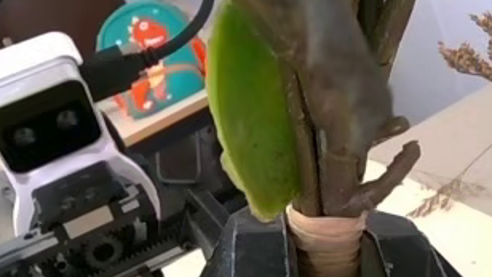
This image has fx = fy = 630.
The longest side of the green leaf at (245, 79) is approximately 27 millimetres.
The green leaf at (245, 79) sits 71 millimetres from the camera.
